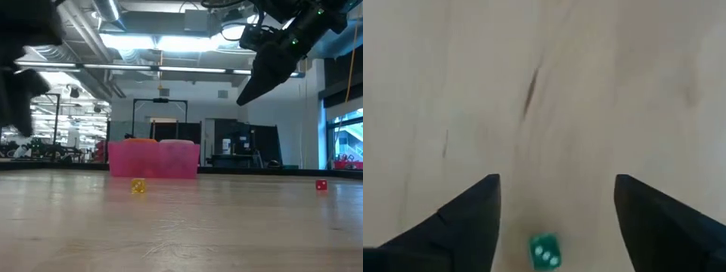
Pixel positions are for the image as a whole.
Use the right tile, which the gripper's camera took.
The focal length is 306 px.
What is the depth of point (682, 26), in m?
0.207
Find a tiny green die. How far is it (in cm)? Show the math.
Position in the image: (544, 251)
Opposite edges: (541, 233), (548, 270)
Size in the image = sqrt((548 - 541)^2 + (270 - 233)^2) = 38 px
Physical size ≈ 1.9 cm
Distance from the camera = focal length * physical size / size in the image = 306 * 1.9 / 38 = 15.3 cm
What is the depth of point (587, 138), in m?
0.180
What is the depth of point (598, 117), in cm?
18.4
